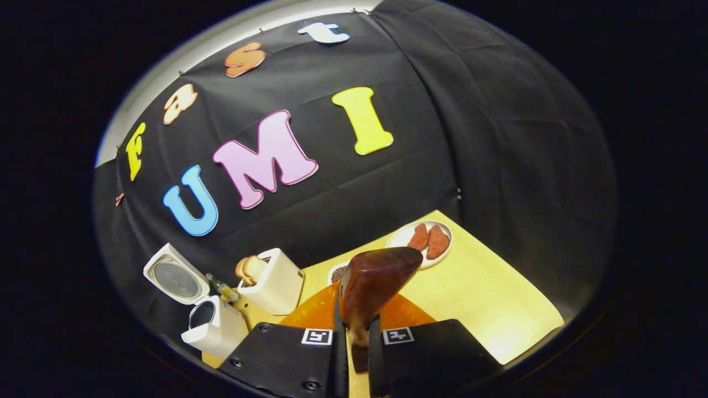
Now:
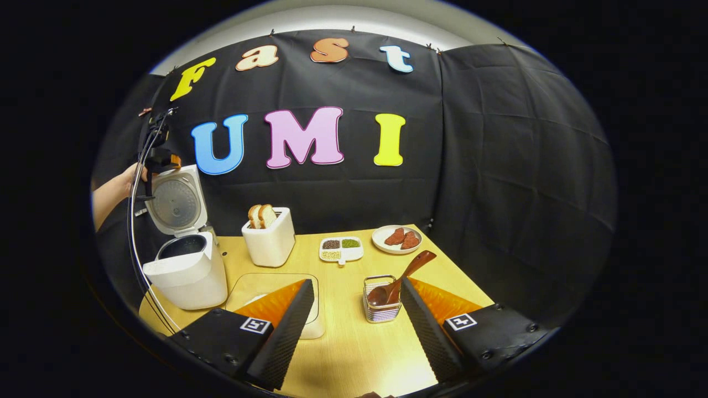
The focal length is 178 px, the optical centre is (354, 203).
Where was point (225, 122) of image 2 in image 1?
[184, 181]
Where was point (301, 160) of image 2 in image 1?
[272, 188]
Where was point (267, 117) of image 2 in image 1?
[216, 157]
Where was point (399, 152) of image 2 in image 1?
[383, 128]
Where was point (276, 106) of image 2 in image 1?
[219, 142]
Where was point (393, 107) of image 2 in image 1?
[349, 80]
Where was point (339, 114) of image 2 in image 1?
[287, 116]
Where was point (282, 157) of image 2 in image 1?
[251, 192]
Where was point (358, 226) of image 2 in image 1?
[374, 233]
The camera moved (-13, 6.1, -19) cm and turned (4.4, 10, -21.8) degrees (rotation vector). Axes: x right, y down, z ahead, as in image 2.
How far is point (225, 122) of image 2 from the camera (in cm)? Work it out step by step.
Match in image 1: (184, 181)
Lens distortion: too large to triangulate
Depth by eye ≈ 58.4 cm
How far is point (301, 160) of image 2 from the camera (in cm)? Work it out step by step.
Match in image 1: (272, 188)
Lens distortion: too large to triangulate
Depth by eye ≈ 75.7 cm
